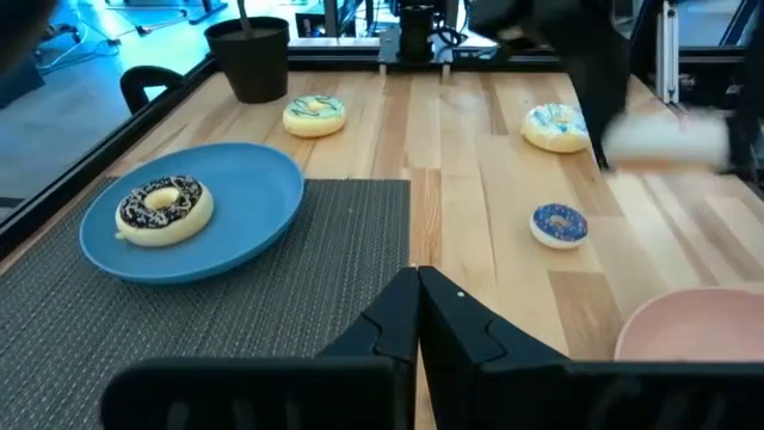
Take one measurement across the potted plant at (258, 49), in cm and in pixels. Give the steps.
Real span: about 11.2 cm
Opposite edges: (223, 70), (287, 33)
Span in the image = sqrt((287 - 223)^2 + (70 - 33)^2) = 74 px
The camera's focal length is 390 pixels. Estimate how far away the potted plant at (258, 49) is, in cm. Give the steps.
Distance from the camera = focal length * real span / span in the image = 390 * 11.2 / 74 = 59.0 cm
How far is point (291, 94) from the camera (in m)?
0.64
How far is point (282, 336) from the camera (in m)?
0.29
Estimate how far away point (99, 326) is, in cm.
30.3
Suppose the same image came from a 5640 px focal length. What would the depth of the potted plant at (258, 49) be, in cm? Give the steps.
Distance from the camera = focal length * real span / span in the image = 5640 * 11.2 / 74 = 853.6 cm
